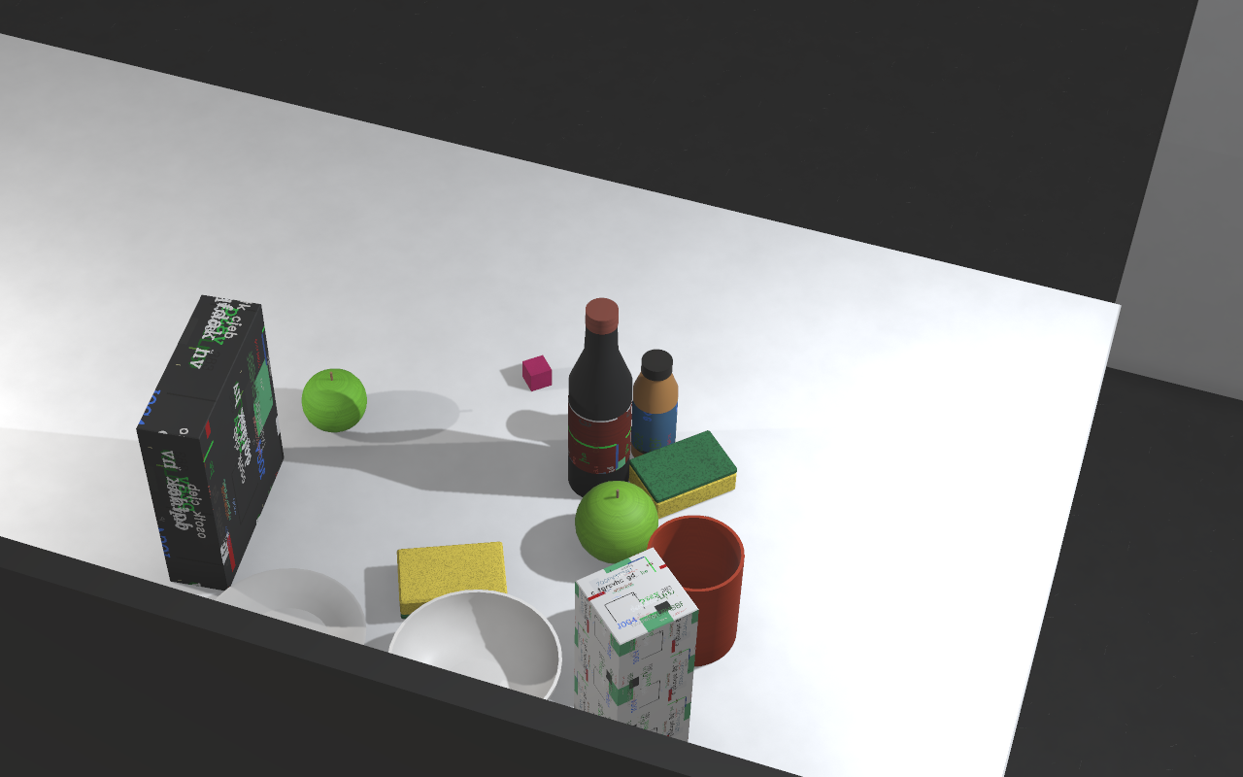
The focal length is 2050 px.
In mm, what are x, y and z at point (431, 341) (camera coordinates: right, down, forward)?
(-197, -49, 2130)

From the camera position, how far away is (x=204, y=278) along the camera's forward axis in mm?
2187

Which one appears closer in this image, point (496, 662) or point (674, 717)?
point (674, 717)

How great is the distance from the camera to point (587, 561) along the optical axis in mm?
1935

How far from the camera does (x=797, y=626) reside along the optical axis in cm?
188.8

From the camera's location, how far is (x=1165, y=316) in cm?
332.4

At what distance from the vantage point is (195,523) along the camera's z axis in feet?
6.016

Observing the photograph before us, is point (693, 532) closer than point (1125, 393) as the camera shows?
Yes

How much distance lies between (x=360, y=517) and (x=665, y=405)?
1.023 feet

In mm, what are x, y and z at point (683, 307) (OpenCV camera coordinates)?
(65, -86, 2173)

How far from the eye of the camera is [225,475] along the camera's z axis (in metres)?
1.836

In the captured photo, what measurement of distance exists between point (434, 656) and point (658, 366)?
34.4 centimetres

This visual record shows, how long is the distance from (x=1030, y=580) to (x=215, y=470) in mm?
763

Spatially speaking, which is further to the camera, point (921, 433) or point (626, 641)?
point (921, 433)

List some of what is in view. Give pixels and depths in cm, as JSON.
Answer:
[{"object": "bottle", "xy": [599, 404], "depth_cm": 188.6}]

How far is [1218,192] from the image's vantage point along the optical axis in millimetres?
3122

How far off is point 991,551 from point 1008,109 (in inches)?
83.12

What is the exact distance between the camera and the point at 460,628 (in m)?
1.859
